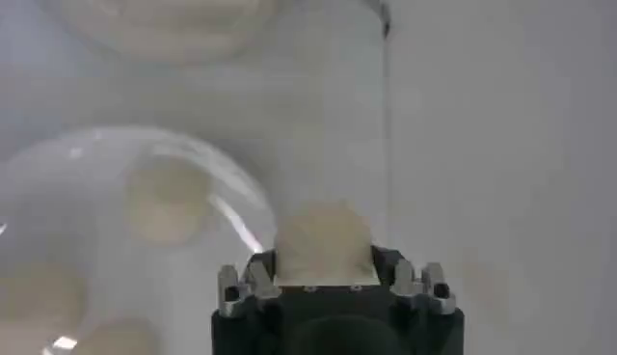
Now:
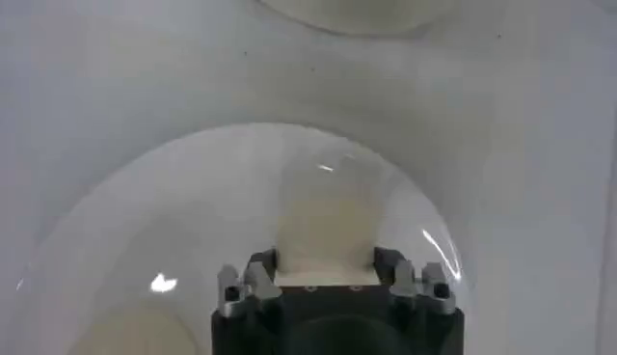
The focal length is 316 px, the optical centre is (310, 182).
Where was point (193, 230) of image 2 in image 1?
[66, 204]
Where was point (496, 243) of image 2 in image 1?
[303, 195]
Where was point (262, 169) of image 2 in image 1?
[115, 157]
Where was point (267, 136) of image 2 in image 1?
[114, 134]
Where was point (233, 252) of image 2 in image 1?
[100, 217]
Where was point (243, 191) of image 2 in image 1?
[102, 174]
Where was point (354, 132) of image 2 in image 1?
[186, 128]
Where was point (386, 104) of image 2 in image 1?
[209, 108]
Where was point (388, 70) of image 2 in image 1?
[208, 85]
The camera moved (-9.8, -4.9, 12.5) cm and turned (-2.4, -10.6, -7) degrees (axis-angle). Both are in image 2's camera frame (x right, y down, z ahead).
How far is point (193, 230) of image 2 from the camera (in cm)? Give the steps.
Same point in image 1: (66, 204)
Lens distortion: small
With the camera's turn undone = (66, 204) rotated by (2.4, 10.6, 7) degrees = (148, 166)
Parallax in y = 166 − 230 = -64 px
Pixels from centre = 166 − 182 = -16 px
Depth = (focal length × move down − pixels from centre × move ahead) ÷ parallax = (316 × (-4.9) − (-16) × 12.5) ÷ (-64) = (-1548.4 − (-200)) ÷ (-64) = -1348.4 ÷ (-64) = 21.1 cm
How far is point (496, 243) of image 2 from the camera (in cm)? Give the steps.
Same point in image 1: (303, 195)
Lens distortion: small
With the camera's turn undone = (303, 195) rotated by (2.4, 10.6, 7) degrees = (361, 184)
Parallax in x = 361 − 496 = -135 px
Pixels from centre = 361 − 310 = 51 px
Depth = (focal length × move right − pixels from centre × move ahead) ÷ parallax = (316 × (-9.8) − 51 × 12.5) ÷ (-135) = (-3096.8 − 637.5) ÷ (-135) = -3734.3 ÷ (-135) = 27.7 cm
